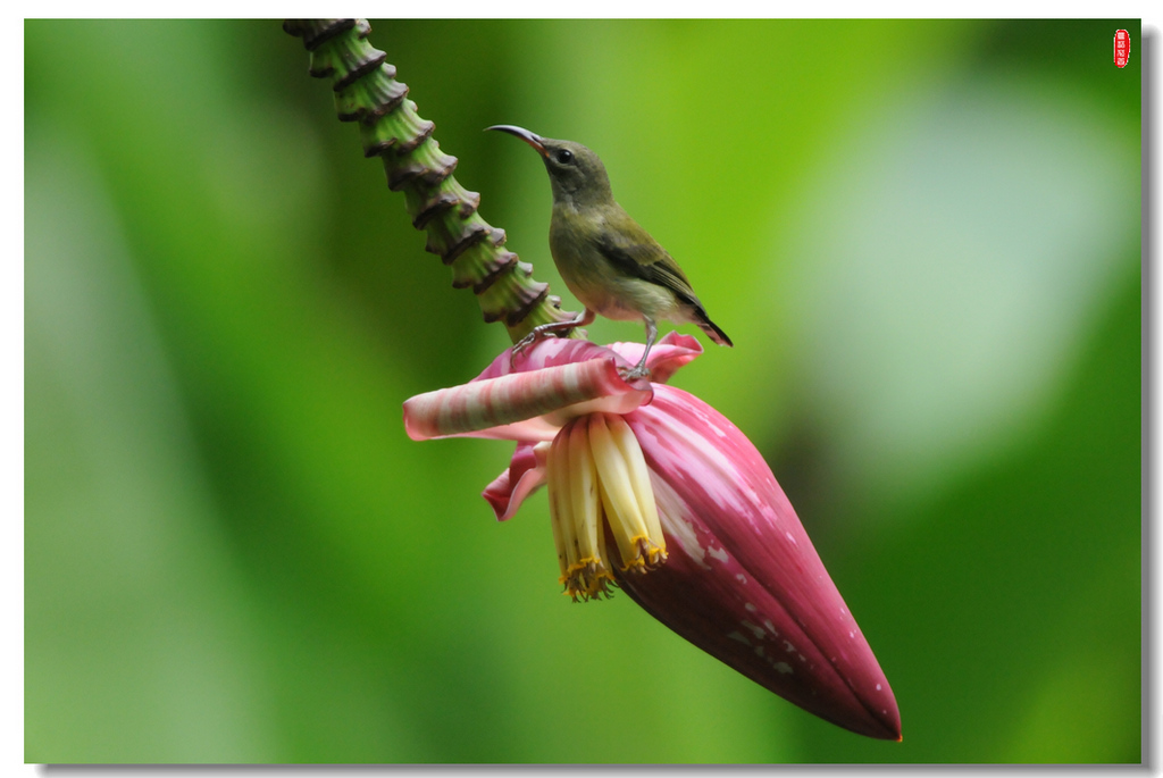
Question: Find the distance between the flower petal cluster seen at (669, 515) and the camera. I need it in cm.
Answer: 41.7

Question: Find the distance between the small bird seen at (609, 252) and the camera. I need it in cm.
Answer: 44.4

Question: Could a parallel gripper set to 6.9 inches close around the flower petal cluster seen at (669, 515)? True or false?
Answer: True

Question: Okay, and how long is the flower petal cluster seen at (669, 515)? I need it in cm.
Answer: 17.0

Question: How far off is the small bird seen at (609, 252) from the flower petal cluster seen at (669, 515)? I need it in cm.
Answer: 9.2

